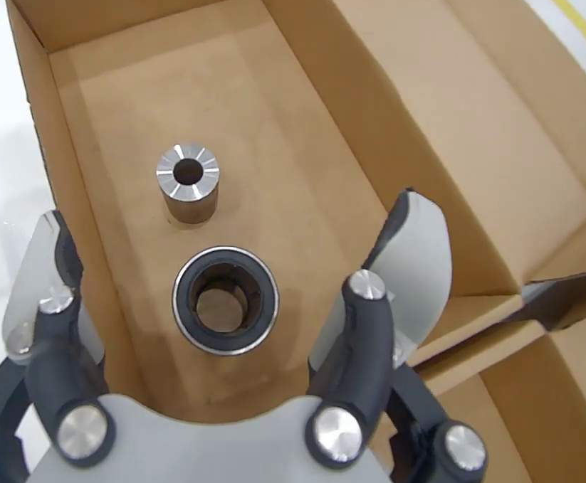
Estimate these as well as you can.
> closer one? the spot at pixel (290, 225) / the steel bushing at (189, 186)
the steel bushing at (189, 186)
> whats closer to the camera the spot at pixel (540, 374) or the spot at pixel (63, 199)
the spot at pixel (63, 199)
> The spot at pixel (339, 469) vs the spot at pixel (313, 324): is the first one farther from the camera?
no
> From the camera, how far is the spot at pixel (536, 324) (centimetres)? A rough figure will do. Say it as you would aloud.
nineteen centimetres
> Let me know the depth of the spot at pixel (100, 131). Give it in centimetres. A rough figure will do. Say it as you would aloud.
twenty-three centimetres
